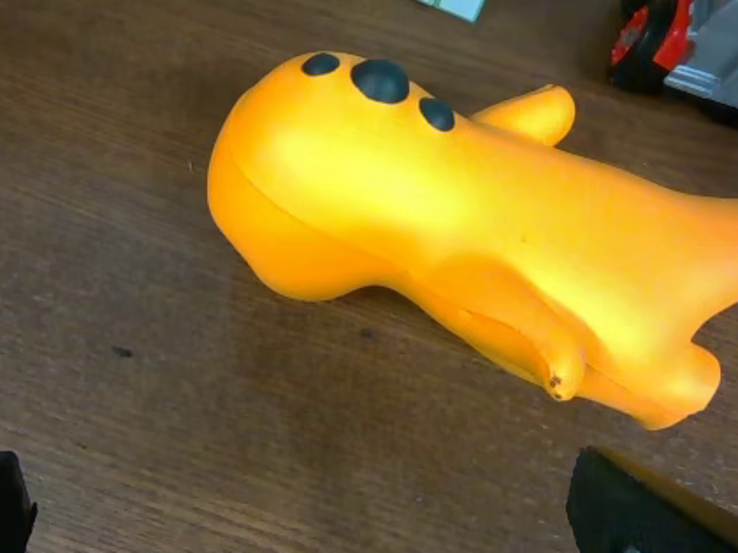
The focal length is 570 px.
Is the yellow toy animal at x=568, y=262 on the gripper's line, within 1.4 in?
No.
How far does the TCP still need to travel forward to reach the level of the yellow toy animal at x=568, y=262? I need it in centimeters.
4.6
